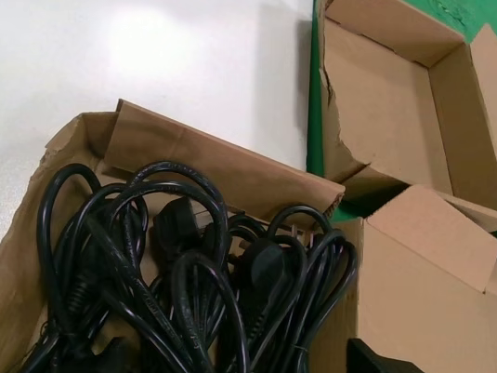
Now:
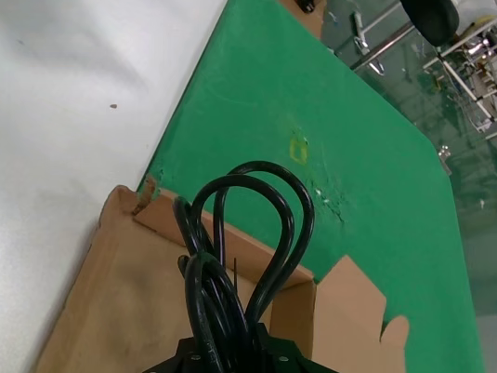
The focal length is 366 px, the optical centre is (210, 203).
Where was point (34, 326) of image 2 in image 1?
[290, 79]
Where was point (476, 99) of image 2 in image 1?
out of view
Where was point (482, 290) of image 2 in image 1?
out of view
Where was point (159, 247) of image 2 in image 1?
[344, 35]
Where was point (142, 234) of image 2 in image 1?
[331, 26]
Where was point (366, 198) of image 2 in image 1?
[480, 8]
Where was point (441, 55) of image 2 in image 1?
out of view
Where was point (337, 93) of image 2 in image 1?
out of view
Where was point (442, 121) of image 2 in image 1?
out of view
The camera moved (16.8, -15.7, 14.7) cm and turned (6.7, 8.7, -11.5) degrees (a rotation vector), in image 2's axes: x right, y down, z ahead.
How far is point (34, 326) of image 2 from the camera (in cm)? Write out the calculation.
Match in image 1: (290, 79)
Lens distortion: small
Without the rotation = (290, 79) rotated by (-6.7, -8.7, 11.5) degrees = (250, 139)
Shift in x = 250 - 34 = 216 px
Pixels from centre = 250 - 210 = 40 px
Depth = (focal length * move right - pixels from centre * move ahead) / shift = (366 * 16.8 - 40 * 14.7) / 216 = (6148.8 - 588) / 216 = 5560.8 / 216 = 25.7 cm
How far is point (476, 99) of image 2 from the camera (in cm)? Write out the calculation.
Match in image 1: out of view, so can't triangulate
Depth ~ 394.9 cm
